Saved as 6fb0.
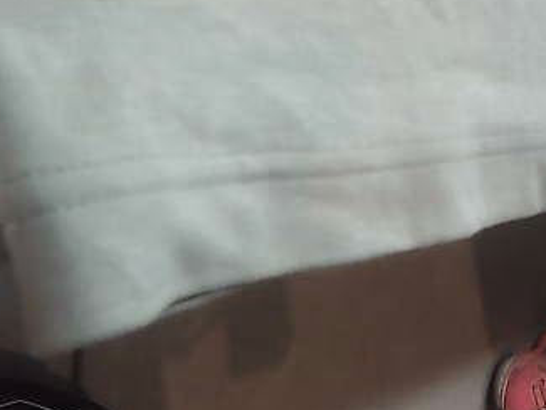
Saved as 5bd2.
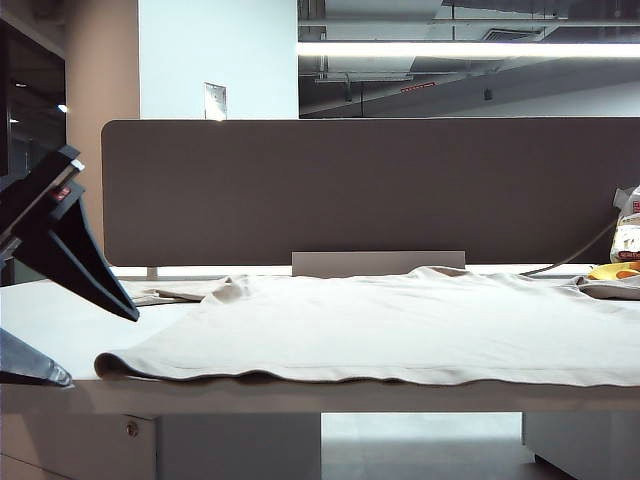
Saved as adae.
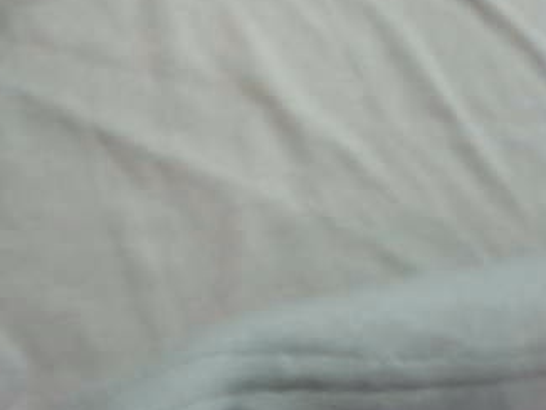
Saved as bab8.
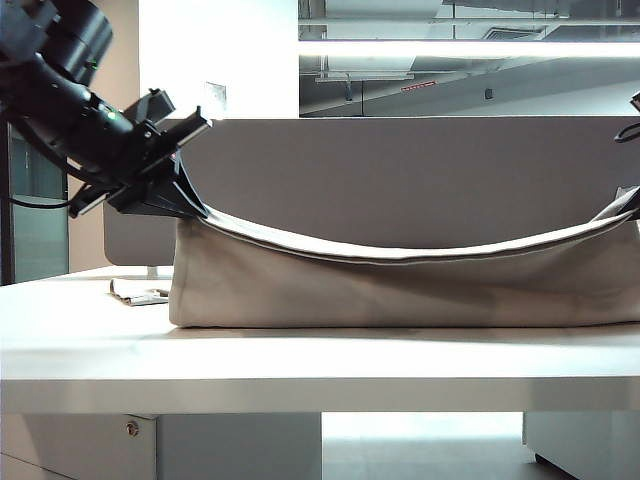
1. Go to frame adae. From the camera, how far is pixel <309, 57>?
About 0.311 metres
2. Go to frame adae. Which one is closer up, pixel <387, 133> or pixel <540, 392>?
Pixel <540, 392>
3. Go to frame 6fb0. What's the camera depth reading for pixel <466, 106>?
About 0.197 metres
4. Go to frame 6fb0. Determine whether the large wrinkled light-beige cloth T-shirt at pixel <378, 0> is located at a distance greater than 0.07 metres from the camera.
Yes
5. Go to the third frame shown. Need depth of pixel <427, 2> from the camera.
About 0.364 metres
